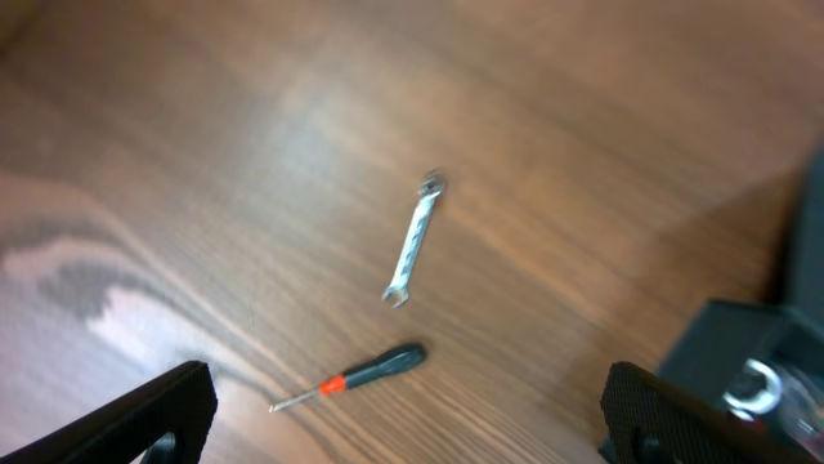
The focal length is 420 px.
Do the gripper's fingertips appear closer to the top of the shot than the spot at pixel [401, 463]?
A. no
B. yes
B. yes
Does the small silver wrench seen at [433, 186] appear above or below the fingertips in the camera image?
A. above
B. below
A. above
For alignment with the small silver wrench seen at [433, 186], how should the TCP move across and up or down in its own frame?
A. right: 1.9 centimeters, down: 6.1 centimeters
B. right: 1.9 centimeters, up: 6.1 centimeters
A. right: 1.9 centimeters, down: 6.1 centimeters
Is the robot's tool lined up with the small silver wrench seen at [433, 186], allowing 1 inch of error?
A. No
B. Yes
A. No
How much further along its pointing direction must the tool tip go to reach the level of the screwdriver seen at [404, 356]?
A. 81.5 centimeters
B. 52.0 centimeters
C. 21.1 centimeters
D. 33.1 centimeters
C. 21.1 centimeters
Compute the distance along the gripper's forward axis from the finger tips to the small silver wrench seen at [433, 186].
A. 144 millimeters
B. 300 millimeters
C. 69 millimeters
B. 300 millimeters
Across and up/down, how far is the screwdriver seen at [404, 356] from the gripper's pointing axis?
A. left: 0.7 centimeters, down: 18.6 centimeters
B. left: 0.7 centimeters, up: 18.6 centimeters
A. left: 0.7 centimeters, down: 18.6 centimeters
